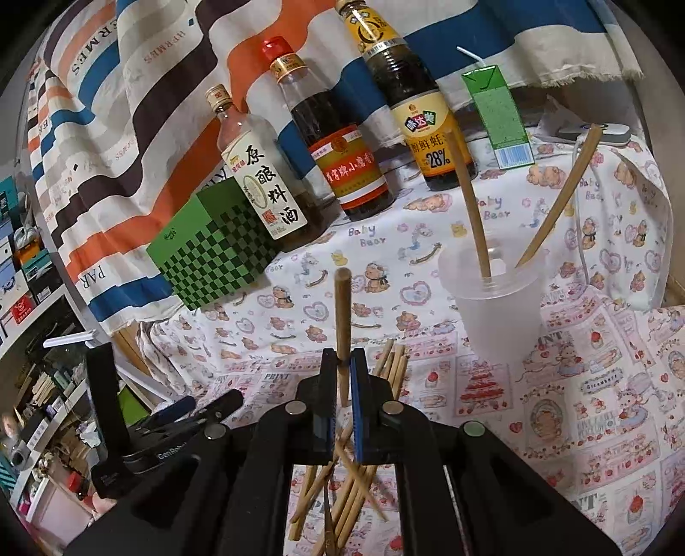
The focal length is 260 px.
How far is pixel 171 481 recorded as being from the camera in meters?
0.042

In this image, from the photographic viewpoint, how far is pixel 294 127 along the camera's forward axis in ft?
0.895

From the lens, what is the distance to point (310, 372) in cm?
35.1

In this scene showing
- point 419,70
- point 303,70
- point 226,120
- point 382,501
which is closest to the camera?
point 382,501

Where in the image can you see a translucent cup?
(498,309)

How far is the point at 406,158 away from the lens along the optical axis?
32.0 cm

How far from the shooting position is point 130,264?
420 mm

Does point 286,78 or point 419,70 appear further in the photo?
point 286,78

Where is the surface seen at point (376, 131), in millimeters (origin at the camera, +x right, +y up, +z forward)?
(38, 182, 265)

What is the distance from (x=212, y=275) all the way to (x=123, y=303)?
378mm

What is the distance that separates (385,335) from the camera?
340 millimetres

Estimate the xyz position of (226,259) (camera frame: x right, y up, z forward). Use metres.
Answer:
(-0.146, 0.036, 0.305)

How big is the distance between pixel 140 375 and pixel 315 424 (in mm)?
501

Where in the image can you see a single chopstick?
(343, 317)

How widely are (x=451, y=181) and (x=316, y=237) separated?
175 millimetres

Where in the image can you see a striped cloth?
(127,107)

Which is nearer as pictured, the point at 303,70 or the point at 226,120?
the point at 303,70

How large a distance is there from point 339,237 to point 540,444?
27.5 centimetres

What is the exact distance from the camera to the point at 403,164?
0.326m

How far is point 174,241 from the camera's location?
0.307 meters
